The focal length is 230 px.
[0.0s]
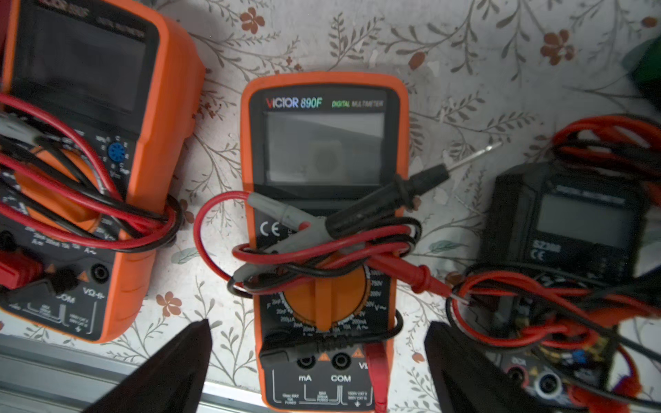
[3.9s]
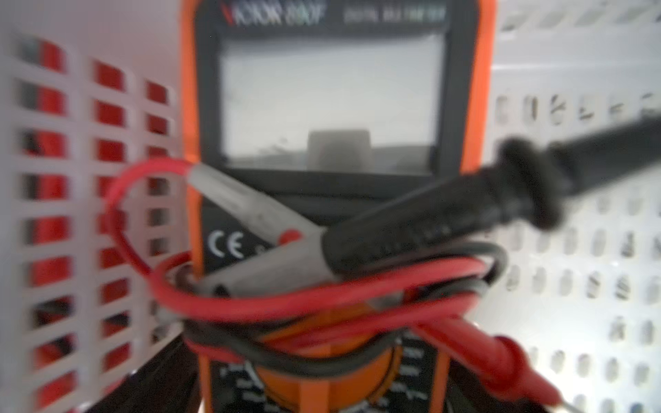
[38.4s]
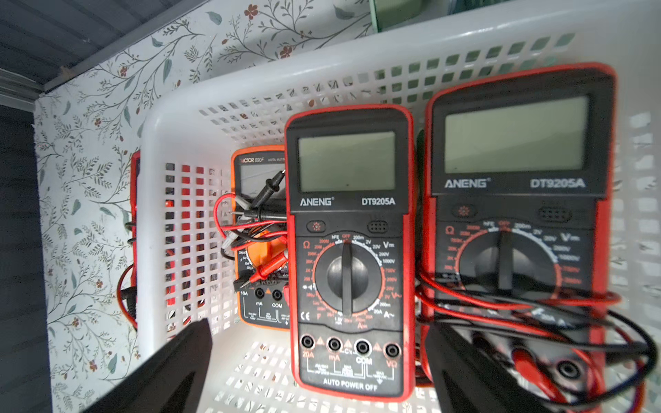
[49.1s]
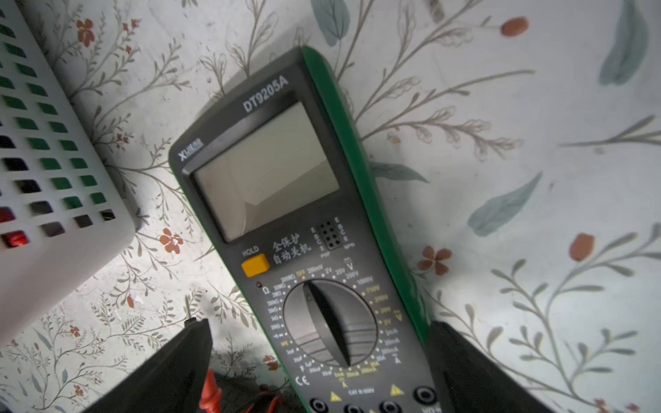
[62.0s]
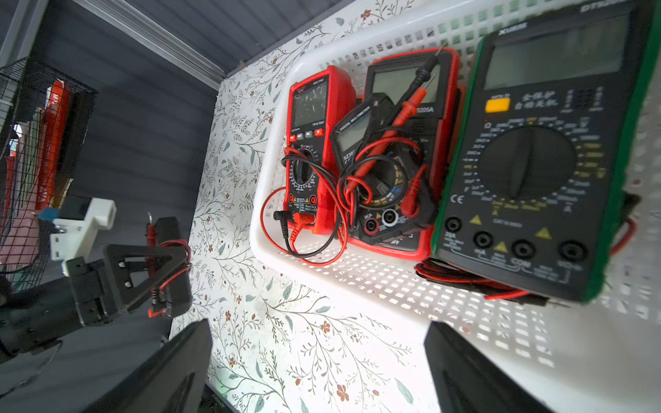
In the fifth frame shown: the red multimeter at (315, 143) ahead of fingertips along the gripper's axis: 0.203 metres
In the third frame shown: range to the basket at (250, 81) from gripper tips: 0.162 metres
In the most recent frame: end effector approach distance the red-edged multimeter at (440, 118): 0.157 metres
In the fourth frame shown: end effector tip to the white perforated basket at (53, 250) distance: 0.132 metres
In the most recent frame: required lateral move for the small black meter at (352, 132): right
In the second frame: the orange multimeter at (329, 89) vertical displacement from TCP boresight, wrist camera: up 0.085 metres
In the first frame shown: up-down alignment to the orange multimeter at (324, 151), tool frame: up 0.055 metres
